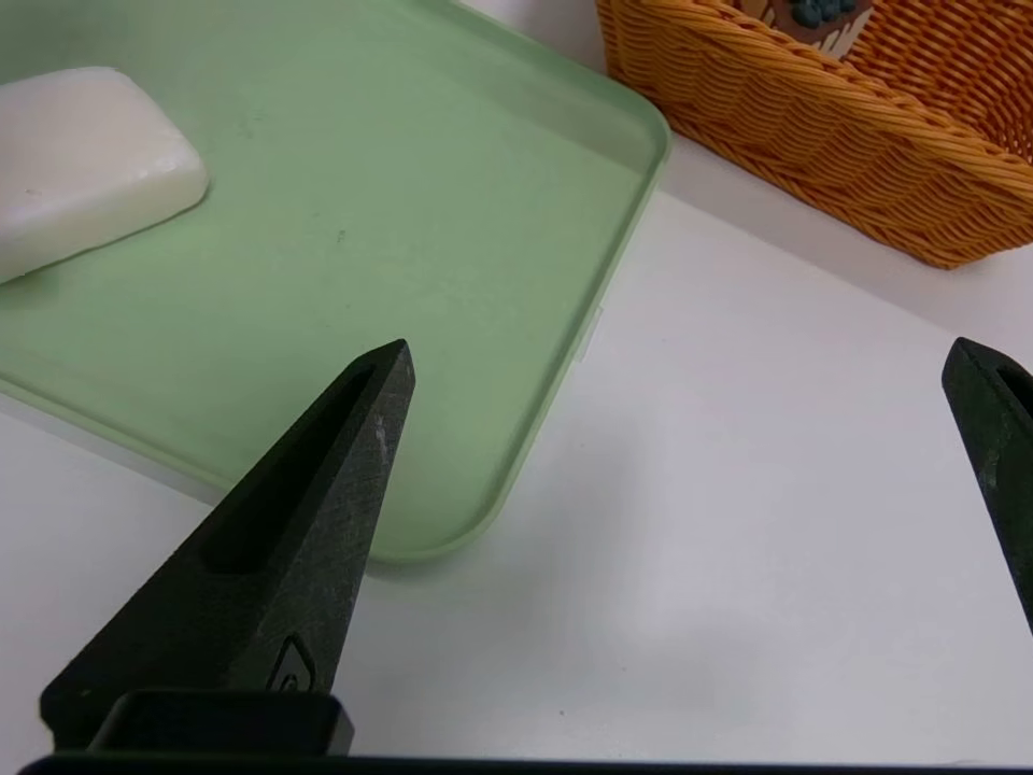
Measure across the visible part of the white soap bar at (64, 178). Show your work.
Real size ≈ 6.5 cm
Edge pixels: (38, 77), (83, 250)
Size in pixels = sqrt((83 - 38)^2 + (250 - 77)^2) = 179 px
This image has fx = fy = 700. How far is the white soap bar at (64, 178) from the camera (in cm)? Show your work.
Distance = focal length * real size / size in pixels = 700 * 6.5 / 179 = 25.4 cm
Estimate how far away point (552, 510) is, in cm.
25.9
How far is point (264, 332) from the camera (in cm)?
25.9
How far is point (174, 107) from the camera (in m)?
0.29
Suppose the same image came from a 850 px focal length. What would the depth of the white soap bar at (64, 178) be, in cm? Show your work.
Distance = focal length * real size / size in pixels = 850 * 6.5 / 179 = 30.9 cm
